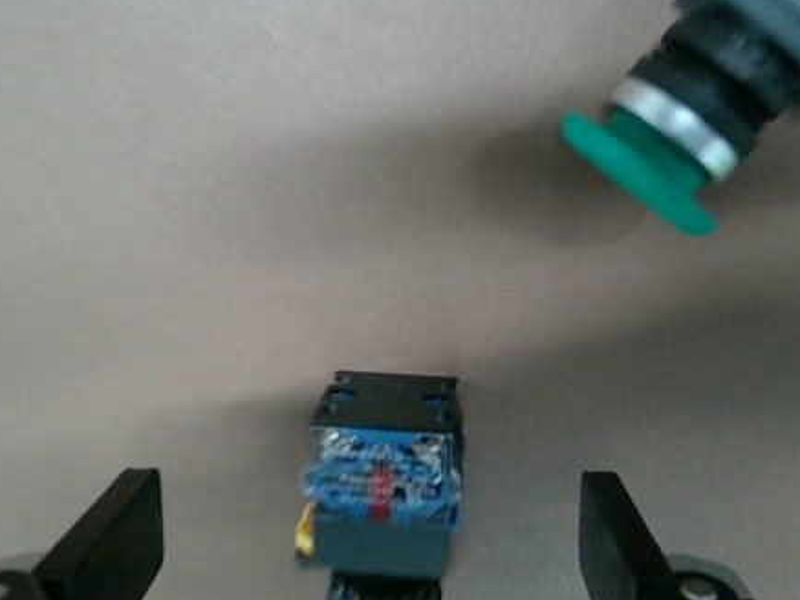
In this image, how far are the gripper's fingertips from the green cap at 625,147 in m? Just the number.
0.095
